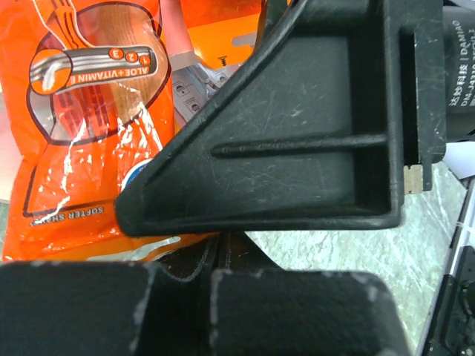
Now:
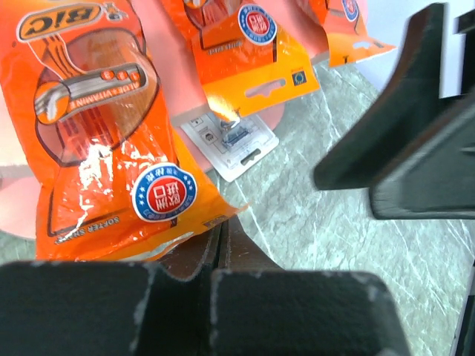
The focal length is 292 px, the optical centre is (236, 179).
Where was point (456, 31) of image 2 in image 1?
out of view
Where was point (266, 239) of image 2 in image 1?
hidden
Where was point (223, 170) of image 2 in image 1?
hidden
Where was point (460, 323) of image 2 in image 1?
[435, 300]
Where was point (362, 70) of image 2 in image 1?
hidden
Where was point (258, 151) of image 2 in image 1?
hidden
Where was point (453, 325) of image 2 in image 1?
[428, 301]
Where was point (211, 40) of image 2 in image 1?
out of view
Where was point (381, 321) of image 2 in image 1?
on the gripper
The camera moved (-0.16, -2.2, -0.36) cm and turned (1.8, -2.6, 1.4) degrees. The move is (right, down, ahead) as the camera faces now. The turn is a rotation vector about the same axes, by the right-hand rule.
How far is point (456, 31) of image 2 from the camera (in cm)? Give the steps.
Match in image 1: out of view, so can't triangulate
Depth by eye: about 15.5 cm
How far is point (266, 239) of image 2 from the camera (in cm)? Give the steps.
Match in image 1: hidden, so can't triangulate
Depth by eye: about 36.6 cm
